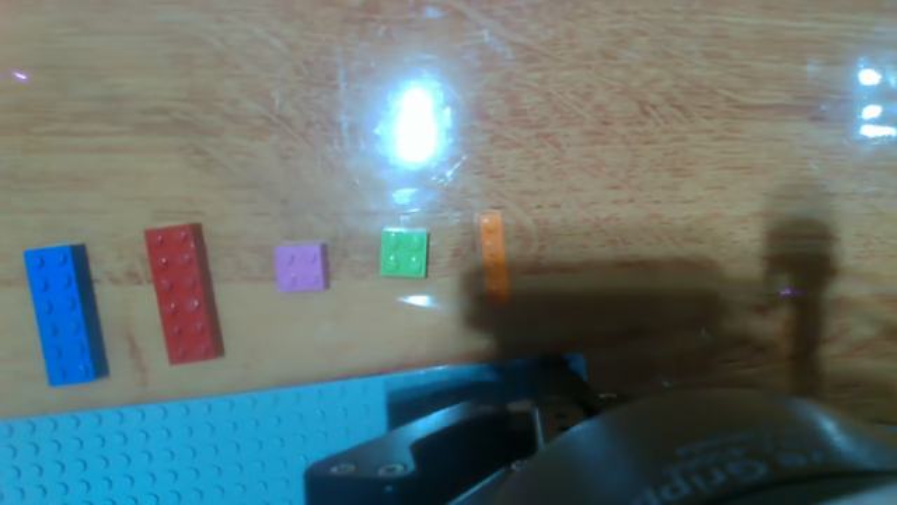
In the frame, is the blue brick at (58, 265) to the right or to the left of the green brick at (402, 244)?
left

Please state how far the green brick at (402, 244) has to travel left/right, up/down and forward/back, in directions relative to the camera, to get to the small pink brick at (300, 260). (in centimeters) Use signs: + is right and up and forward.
(-3.6, -0.5, -0.3)

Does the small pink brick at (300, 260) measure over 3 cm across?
No.

